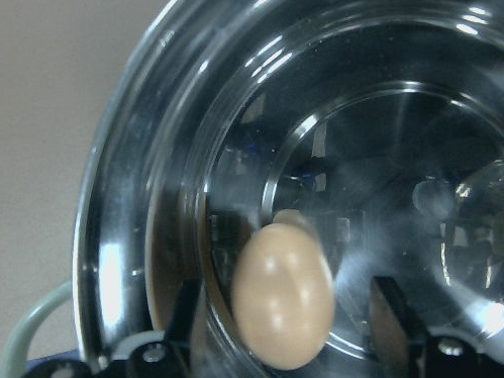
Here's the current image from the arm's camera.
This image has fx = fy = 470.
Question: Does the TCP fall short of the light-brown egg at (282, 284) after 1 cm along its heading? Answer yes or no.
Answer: Yes.

